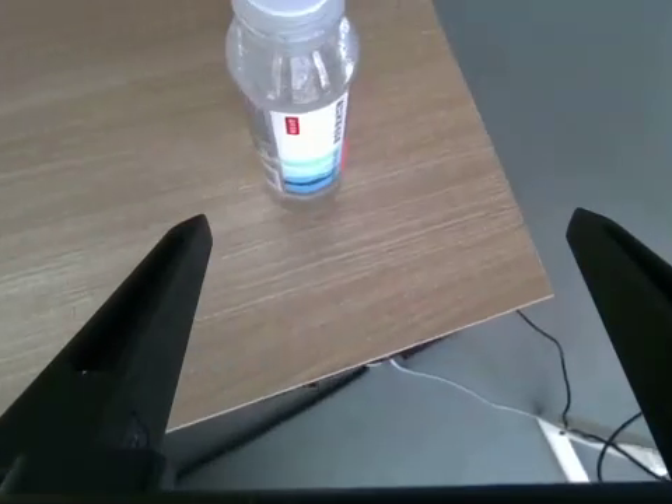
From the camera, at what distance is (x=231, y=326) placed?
12.85 inches

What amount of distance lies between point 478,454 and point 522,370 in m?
0.22

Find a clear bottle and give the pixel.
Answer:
(293, 97)

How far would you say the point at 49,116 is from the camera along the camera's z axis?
35.7 centimetres

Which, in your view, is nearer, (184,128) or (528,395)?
(184,128)

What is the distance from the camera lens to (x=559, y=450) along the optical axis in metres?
1.00

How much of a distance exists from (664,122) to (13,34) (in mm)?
1457

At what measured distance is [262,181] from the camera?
0.35 meters

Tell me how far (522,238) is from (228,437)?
827mm

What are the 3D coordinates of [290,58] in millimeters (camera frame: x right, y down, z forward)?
(-18, -77, 180)

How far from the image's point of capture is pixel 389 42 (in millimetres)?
383

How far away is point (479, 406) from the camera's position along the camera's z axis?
1.02 m

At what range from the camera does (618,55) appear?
127.7cm

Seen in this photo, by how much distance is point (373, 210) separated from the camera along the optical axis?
1.123 ft

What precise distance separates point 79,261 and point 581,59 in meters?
1.40

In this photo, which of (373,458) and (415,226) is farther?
(373,458)

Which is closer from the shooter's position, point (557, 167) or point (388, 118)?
point (388, 118)

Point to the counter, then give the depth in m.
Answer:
[74, 210], 0.341 m

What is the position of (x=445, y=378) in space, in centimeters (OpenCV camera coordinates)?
(25.1, 28.6, 102.3)
